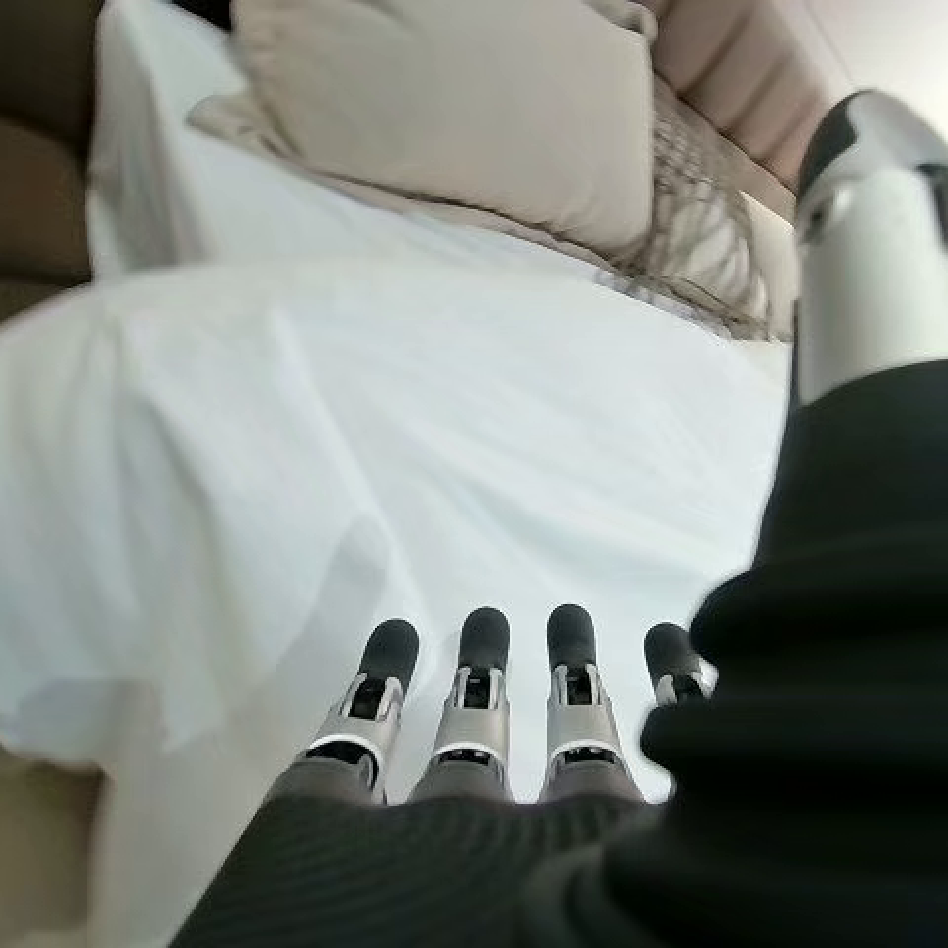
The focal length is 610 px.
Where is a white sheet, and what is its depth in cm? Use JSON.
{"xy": [184, 478], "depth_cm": 23.6}
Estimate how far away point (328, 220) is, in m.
0.538
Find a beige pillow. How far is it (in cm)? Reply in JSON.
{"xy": [504, 107], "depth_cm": 67.8}
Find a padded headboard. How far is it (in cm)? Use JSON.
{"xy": [723, 54], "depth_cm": 114.5}
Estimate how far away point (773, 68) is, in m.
1.224
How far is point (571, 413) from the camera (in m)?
0.370
